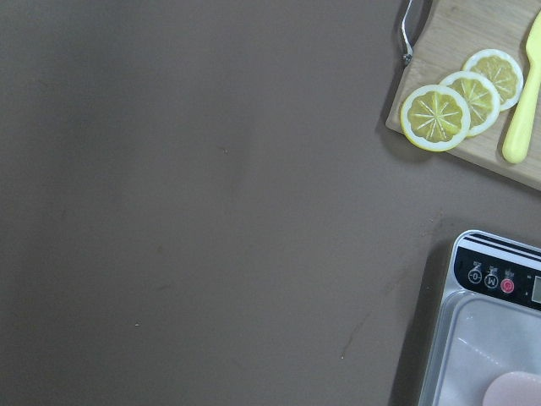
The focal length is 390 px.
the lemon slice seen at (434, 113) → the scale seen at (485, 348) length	19 cm.
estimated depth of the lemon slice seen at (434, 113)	33 cm.
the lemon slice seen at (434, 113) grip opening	6 cm.
